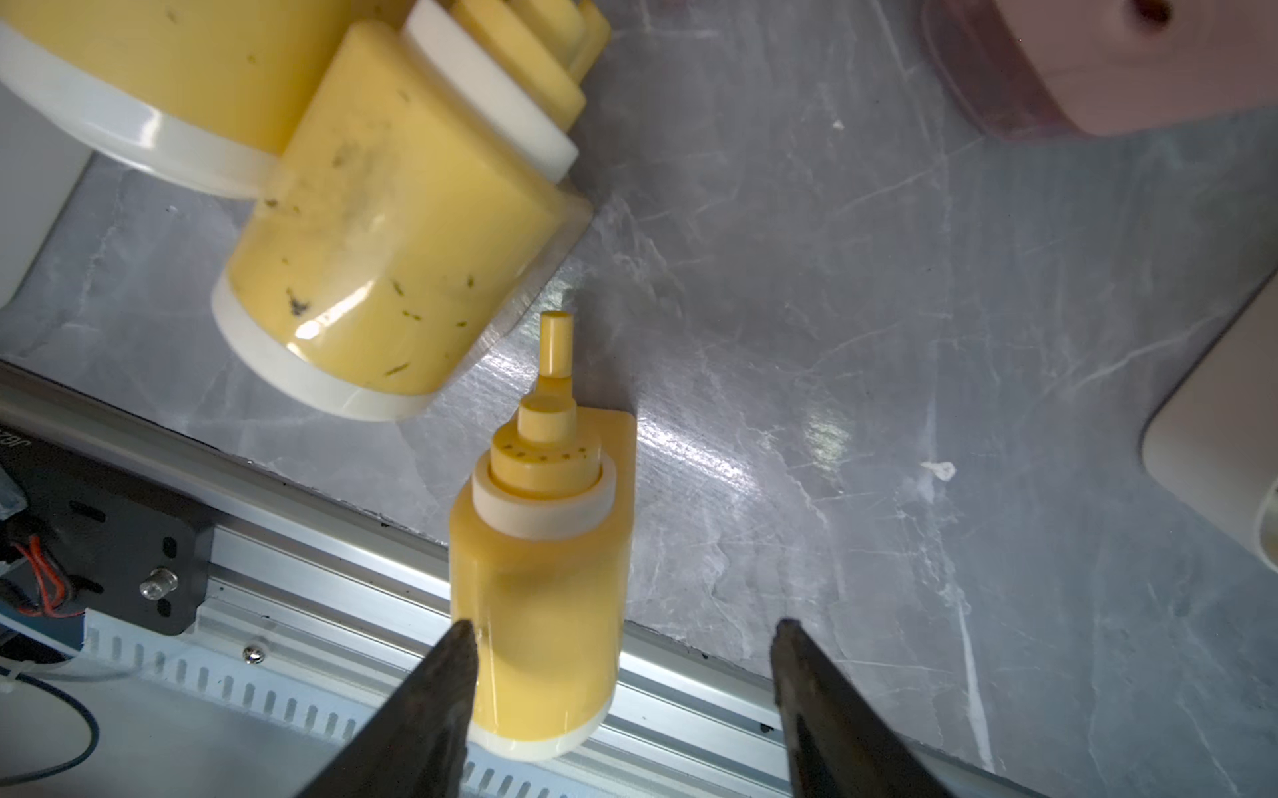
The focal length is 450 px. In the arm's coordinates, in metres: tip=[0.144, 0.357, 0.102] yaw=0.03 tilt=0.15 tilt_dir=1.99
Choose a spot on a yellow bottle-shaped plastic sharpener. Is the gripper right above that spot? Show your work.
Yellow bottle-shaped plastic sharpener: at (543, 511)
Going straight down, the gripper lands at: (631, 589)
Offset right in the picture ≈ -0.019 m
Offset up in the picture ≈ 0.023 m
Picture right, in the arm's axes = (cos(yaw), sin(yaw)) = (cos(0.03), sin(0.03)) = (1.000, 0.030)
Picture up, in the arm's axes = (-sin(yaw), cos(yaw)) = (-0.030, 1.000)
Move = offset right × picture right + offset up × picture up = -0.019 × (1.000, 0.030) + 0.023 × (-0.030, 1.000) = (-0.020, 0.022) m
Goal = tip + move = (0.144, 0.357) + (-0.020, 0.022) = (0.124, 0.379) m
Distance to move = √((-0.020)² + 0.022²) = 0.030 m
Lined up (within 0.02 m)? 0.030 ≥ 0.02, so no
